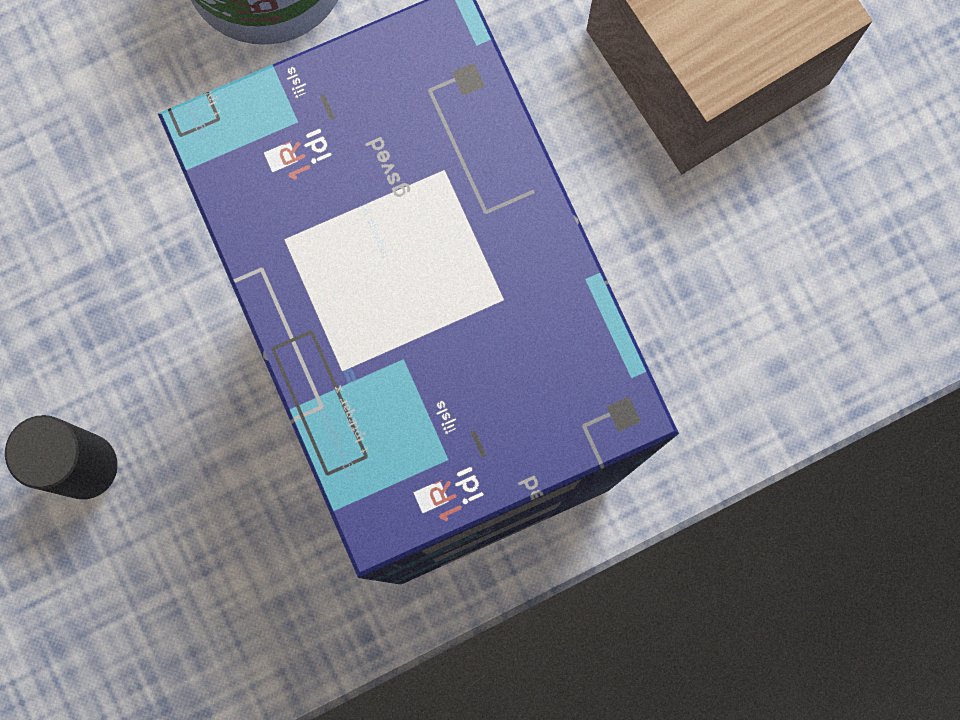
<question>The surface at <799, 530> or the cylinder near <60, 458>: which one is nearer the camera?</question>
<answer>It's the cylinder near <60, 458>.</answer>
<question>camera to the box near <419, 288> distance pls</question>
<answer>Its depth is about 285 mm.</answer>
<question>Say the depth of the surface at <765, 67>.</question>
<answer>403 mm or so.</answer>
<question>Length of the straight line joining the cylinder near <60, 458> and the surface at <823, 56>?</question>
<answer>Best guess: 221 mm.</answer>
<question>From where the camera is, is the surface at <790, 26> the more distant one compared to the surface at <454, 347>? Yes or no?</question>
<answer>Yes.</answer>
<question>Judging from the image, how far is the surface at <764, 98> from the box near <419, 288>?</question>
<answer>Close to 167 mm.</answer>
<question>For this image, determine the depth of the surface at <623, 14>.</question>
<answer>The camera is 414 mm from the surface at <623, 14>.</answer>
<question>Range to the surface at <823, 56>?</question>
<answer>I'd estimate 410 mm.</answer>
